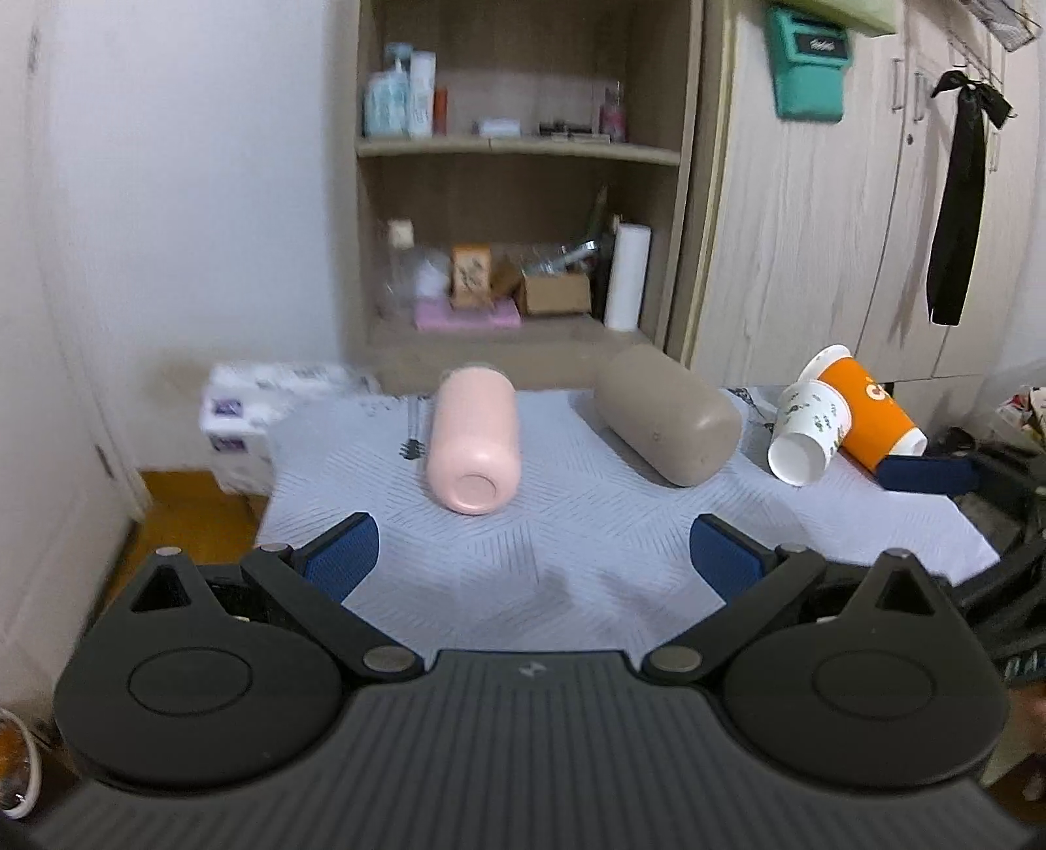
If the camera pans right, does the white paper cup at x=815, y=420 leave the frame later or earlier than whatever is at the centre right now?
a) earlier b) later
b
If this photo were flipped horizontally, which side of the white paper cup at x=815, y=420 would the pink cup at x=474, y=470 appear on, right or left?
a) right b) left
a
